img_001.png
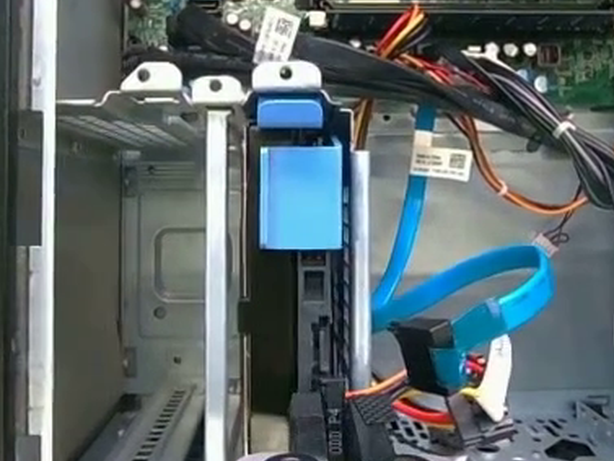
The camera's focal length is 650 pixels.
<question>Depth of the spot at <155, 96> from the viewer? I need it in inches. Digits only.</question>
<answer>6.7</answer>
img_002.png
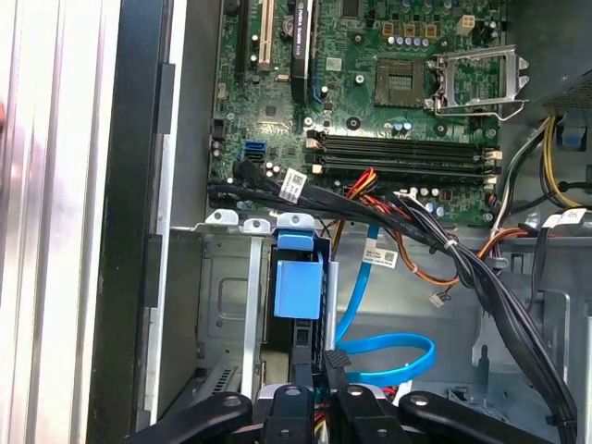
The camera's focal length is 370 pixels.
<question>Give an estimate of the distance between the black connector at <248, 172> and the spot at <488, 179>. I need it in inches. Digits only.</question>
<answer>7.5</answer>
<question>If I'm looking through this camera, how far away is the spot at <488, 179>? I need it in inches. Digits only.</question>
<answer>11.4</answer>
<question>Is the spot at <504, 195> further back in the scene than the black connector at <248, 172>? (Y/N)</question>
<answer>Y</answer>
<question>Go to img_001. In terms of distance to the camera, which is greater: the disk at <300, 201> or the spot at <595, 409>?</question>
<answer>spot at <595, 409></answer>
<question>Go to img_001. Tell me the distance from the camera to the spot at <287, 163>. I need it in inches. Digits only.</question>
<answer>6.5</answer>
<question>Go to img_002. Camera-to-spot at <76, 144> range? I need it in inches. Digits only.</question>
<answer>13.2</answer>
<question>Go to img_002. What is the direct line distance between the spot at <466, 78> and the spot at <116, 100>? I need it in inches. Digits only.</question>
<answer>11.3</answer>
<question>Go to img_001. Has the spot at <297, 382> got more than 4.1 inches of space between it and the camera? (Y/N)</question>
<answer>Y</answer>
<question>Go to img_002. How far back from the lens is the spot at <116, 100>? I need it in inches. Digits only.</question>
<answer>6.1</answer>
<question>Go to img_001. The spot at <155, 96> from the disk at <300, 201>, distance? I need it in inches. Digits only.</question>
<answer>1.9</answer>
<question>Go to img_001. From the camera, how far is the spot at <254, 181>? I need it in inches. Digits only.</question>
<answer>6.6</answer>
